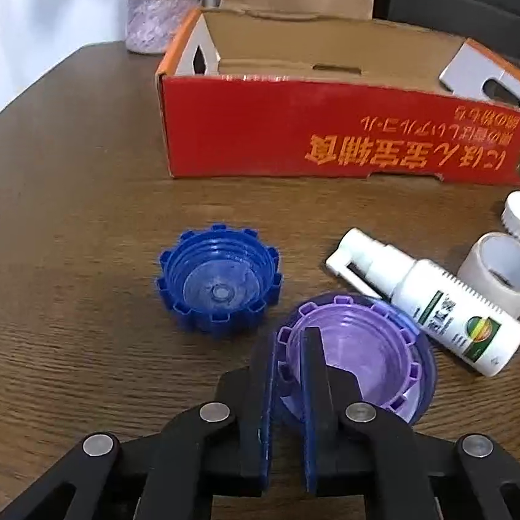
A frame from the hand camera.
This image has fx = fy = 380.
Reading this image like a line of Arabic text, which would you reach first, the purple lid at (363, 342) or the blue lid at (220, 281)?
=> the purple lid
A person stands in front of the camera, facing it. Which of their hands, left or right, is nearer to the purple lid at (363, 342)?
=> left
